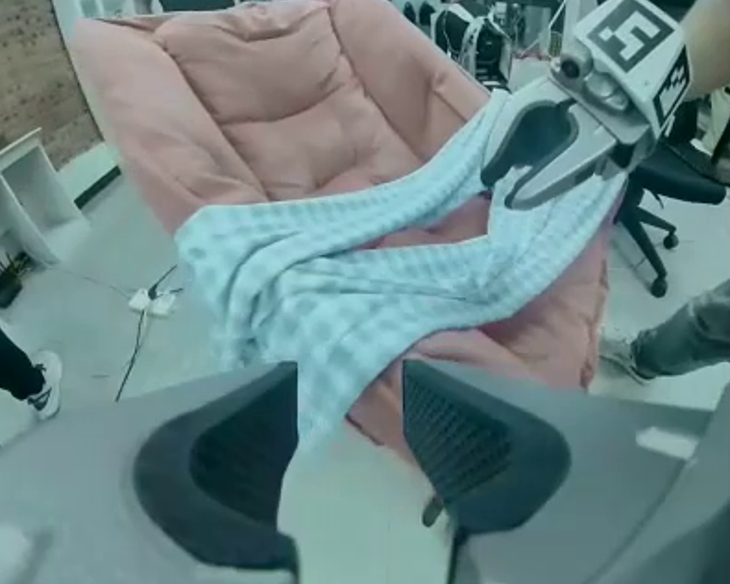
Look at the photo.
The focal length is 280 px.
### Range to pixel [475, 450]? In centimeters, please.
It's about 8.5 centimeters away.

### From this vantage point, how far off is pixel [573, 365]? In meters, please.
Depth: 0.332 meters.

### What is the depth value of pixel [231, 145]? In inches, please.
Somewhere near 13.5 inches.

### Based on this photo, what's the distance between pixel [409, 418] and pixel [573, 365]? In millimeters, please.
Somewhere around 335 millimeters.

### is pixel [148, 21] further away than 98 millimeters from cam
yep

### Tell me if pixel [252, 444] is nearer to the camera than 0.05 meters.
nope

